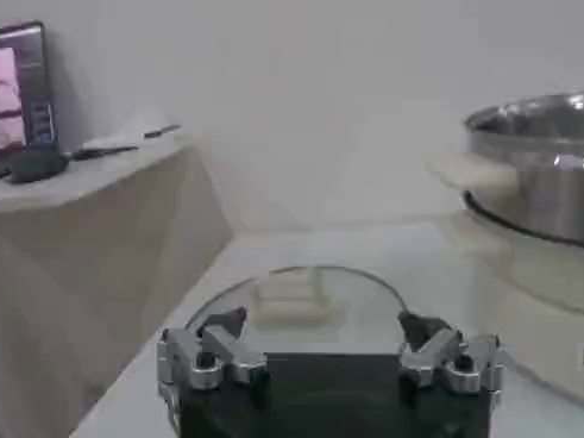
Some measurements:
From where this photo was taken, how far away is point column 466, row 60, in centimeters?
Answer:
62.3 centimeters.
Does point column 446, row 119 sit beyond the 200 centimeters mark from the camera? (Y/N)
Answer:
N.
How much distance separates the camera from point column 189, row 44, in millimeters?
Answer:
724 millimeters.
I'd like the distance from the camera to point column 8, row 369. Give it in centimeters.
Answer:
107.6 centimeters.
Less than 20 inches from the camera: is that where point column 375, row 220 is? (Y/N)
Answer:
N.
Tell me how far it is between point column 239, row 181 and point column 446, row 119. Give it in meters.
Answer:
0.403 meters.
